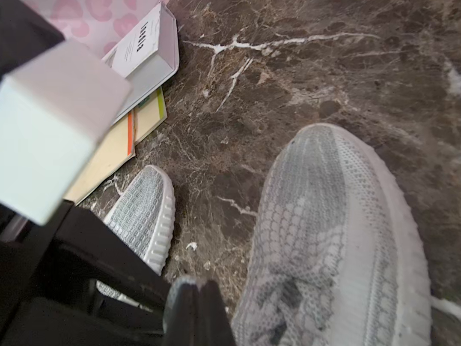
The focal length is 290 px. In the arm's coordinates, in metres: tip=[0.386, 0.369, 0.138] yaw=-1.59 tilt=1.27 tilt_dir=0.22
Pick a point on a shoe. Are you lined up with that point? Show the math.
Shoe: at (331, 320)
Where the gripper would land, going straight down: (280, 332)
Offset right in the image: about 0.021 m
Offset up in the image: about 0.004 m
Image right, in the arm's axes = (cos(yaw), sin(yaw)) = (cos(-1.59), sin(-1.59)) = (-0.019, -1.000)
Image up, in the arm's axes = (-sin(yaw), cos(yaw)) = (1.000, -0.019)
Move = offset right * image right + offset up * image up = 0.021 * (-0.019, -1.000) + 0.004 * (1.000, -0.019) = (0.004, -0.021) m
New position = tip + move = (0.386, 0.369) + (0.004, -0.021) = (0.390, 0.348) m
Distance to move = sqrt(0.004^2 + (-0.021)^2) = 0.021 m
Lined up (within 0.02 m)? 0.021 >= 0.02, so no
